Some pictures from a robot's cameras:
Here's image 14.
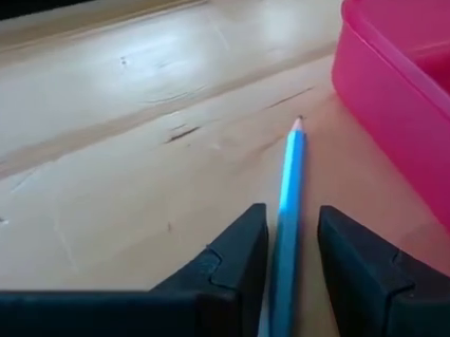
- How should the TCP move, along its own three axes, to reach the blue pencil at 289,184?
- 0.2 centimeters to the left, 1.0 centimeters up, 1.0 centimeters forward.
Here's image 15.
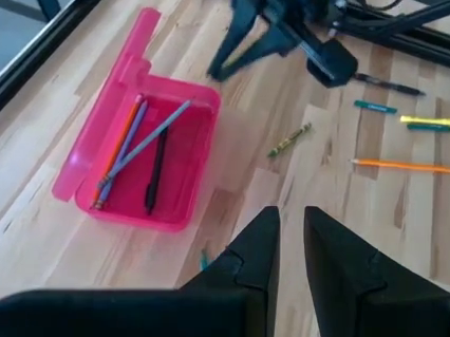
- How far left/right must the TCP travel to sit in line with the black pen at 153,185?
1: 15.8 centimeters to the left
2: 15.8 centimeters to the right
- 1: 15.8 centimeters to the left
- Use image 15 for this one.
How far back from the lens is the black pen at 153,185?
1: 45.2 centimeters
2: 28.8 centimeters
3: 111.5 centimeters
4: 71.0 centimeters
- 1: 45.2 centimeters
